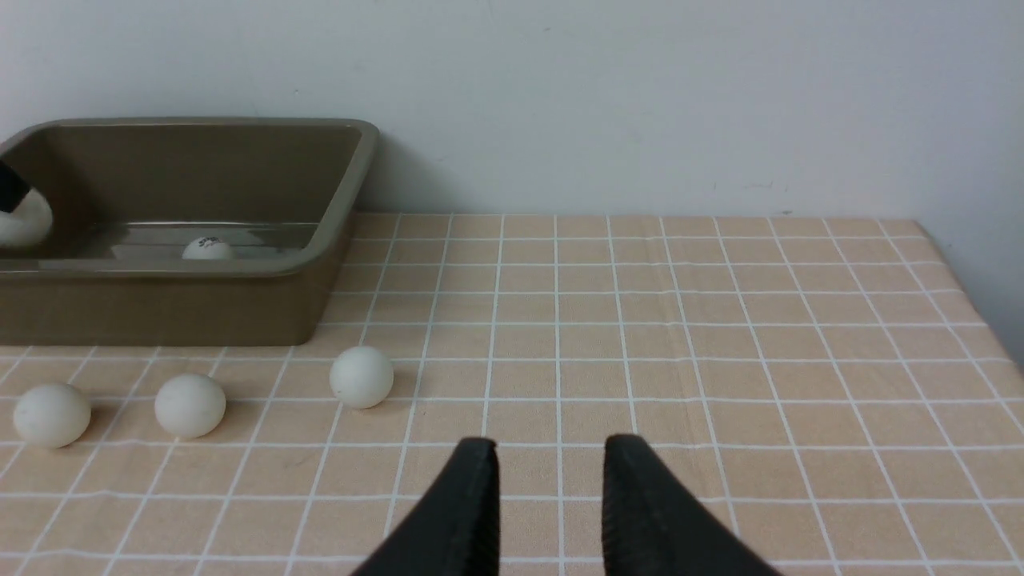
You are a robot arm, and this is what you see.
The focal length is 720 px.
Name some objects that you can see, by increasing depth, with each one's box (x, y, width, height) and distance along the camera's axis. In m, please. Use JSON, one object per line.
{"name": "white ball", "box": [14, 383, 77, 65], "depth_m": 0.440}
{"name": "white ball", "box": [154, 374, 72, 64], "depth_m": 0.442}
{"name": "white ball", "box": [329, 346, 65, 63], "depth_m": 0.461}
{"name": "white ball", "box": [182, 237, 52, 22], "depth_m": 0.588}
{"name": "brown bin", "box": [0, 118, 378, 228], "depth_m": 0.654}

